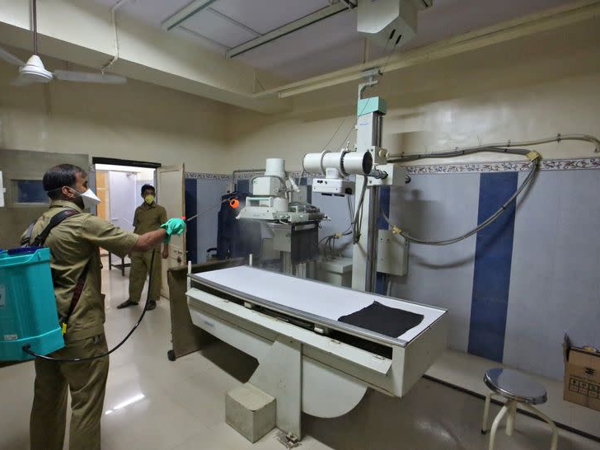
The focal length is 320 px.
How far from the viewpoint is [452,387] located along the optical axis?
101 inches

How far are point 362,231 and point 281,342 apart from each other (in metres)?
1.30

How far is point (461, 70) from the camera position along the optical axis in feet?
9.84

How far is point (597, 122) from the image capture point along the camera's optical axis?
244 centimetres

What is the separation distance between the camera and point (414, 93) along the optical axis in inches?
129

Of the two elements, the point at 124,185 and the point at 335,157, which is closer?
the point at 335,157

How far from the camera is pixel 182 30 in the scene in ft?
10.0

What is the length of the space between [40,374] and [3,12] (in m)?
2.51

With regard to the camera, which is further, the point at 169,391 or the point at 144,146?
the point at 144,146

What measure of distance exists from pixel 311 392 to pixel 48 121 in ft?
12.9

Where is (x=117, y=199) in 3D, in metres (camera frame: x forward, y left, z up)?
(6.59, 3.81, 0.52)

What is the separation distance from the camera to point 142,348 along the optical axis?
3091 mm

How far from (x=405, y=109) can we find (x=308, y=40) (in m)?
1.20

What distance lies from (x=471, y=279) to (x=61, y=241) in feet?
10.3

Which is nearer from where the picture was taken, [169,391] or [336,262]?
[169,391]

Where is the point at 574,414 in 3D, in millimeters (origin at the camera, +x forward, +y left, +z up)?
(2253, -1887, -1306)

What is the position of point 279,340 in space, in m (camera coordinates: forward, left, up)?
(2.00, 0.13, -0.72)

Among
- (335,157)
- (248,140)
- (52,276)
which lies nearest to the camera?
(52,276)

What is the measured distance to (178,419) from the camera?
84.6 inches

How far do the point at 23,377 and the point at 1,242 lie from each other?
1414mm

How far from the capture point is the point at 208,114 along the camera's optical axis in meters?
5.14

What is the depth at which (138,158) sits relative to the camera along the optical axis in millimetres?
4339

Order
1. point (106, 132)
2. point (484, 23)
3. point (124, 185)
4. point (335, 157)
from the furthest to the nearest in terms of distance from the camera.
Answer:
point (124, 185), point (106, 132), point (484, 23), point (335, 157)
